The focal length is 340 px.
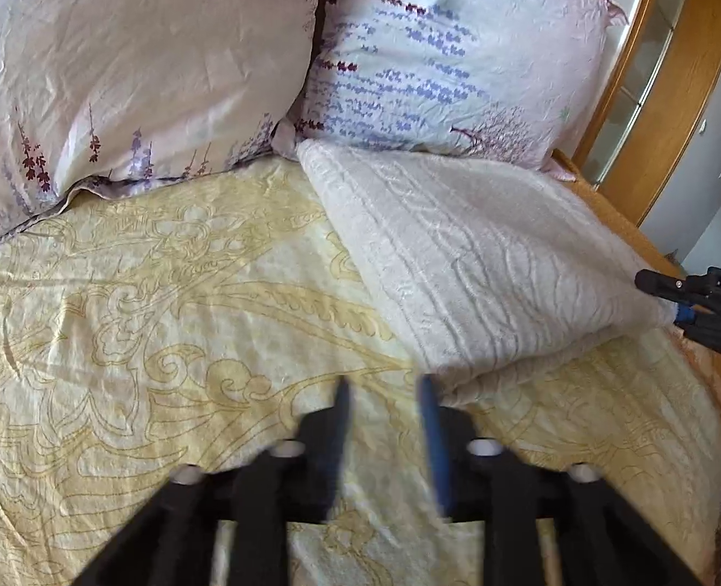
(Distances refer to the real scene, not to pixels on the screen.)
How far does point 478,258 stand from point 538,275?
3.3cm

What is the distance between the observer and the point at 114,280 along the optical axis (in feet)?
0.509

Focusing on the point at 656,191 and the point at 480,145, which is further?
the point at 656,191

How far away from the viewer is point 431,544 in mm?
99

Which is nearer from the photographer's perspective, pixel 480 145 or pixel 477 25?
pixel 477 25

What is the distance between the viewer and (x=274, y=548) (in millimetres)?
46

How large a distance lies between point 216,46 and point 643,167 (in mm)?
1655

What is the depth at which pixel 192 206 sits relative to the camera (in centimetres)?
21.5

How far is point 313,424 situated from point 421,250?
0.096m

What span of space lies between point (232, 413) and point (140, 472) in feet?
0.159

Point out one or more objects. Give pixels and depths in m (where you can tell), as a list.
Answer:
- folded cloth [486,252]
- pillows [442,51]: 0.249 m
- bedspread [142,329]: 0.140 m

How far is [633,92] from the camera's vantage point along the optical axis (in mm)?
906

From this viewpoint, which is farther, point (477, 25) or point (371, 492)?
point (477, 25)

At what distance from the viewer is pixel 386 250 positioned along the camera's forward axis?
6.28 inches

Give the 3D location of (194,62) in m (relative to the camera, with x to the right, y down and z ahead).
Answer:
(-0.118, -0.158, 0.169)

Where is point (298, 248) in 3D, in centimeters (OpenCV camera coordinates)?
(-3.8, -2.7, 20.3)

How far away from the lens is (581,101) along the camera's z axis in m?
0.324

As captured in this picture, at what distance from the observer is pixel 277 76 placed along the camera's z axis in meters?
0.223
